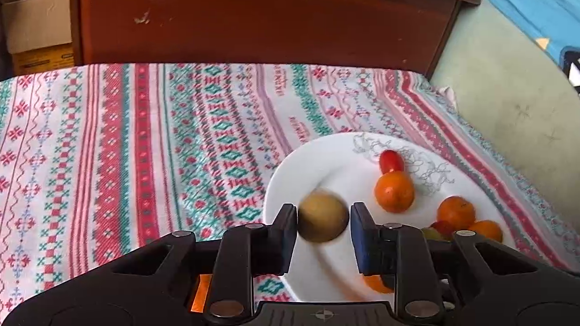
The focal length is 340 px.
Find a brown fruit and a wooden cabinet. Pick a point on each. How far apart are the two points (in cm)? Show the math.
Brown fruit: pixel (323, 216), depth ≈ 14.6 cm
Wooden cabinet: pixel (258, 19), depth ≈ 30.7 cm
Gap across the image ≈ 16.0 cm
Depth gap = 30.7 - 14.6 = 16.1 cm
Distance = sqrt(gap across the image^2 + depth gap^2) = sqrt(16.0^2 + 16.1^2) = 22.7 cm
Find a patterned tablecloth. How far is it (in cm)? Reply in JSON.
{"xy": [101, 158], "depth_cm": 21.1}
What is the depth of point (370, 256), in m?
0.108
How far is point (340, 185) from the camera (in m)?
0.256
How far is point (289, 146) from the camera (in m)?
0.283
